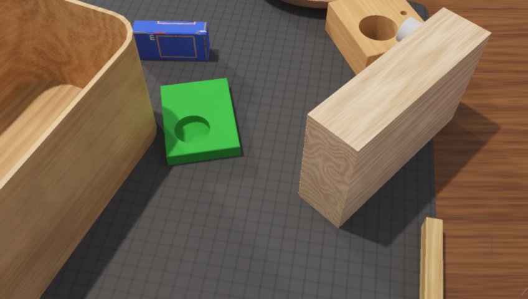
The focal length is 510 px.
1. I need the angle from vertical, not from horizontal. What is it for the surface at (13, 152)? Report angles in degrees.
90°
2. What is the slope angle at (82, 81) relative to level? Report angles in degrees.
90°
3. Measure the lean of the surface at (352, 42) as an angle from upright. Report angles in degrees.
0°
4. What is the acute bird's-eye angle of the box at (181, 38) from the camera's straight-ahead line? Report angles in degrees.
89°
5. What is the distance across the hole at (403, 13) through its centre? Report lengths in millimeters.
6 mm
